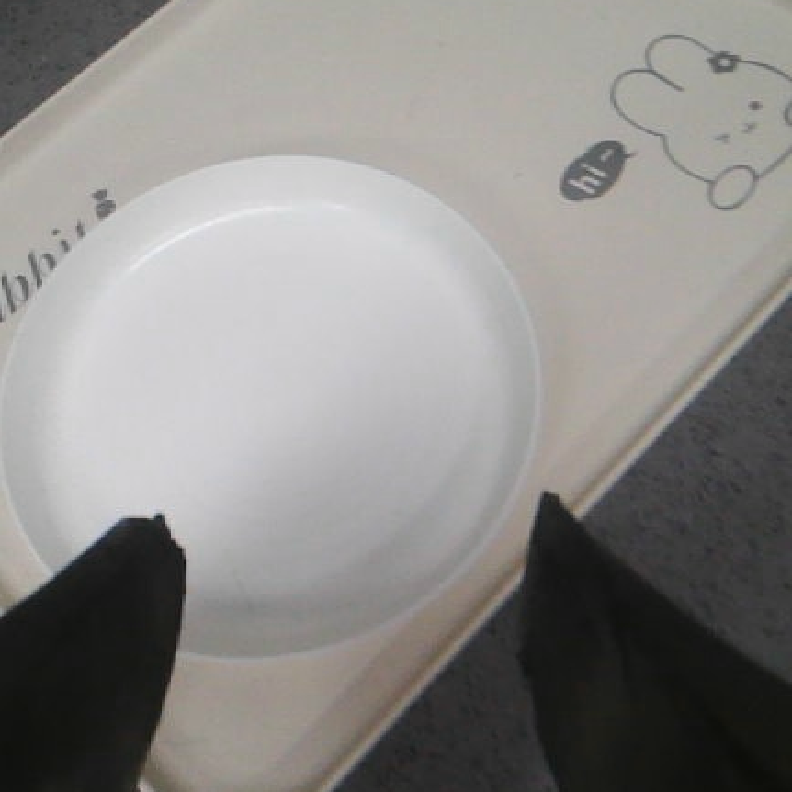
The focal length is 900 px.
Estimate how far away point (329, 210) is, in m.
0.34
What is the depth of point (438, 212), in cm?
32.4
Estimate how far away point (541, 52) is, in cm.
37.0
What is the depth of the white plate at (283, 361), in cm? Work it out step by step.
Actual size ≈ 17.8 cm
Edges: (61, 269), (489, 534)
Size in pixels = √((489 − 61)² + (534 − 269)²) = 503 px
Depth = focal length × actual size / size in pixels = 900 × 17.8 / 503 = 31.8 cm
